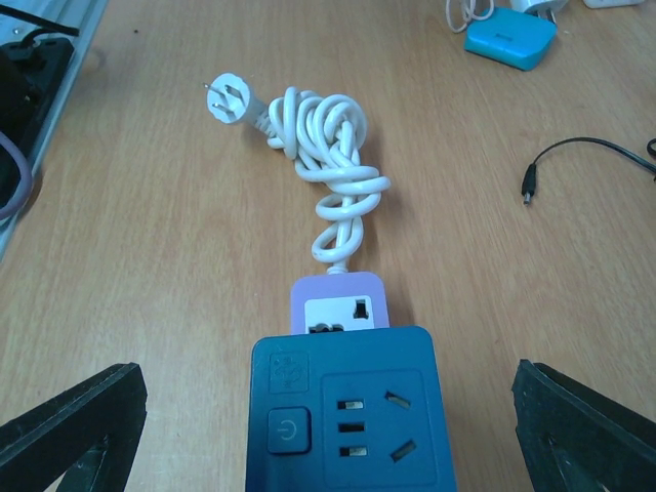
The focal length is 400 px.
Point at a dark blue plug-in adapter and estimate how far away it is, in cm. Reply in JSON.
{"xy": [346, 415], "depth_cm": 11.9}
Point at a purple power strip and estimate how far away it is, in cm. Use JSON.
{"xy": [352, 284], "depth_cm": 20.9}
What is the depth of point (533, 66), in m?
0.332
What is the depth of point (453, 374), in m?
0.211
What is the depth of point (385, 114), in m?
0.319
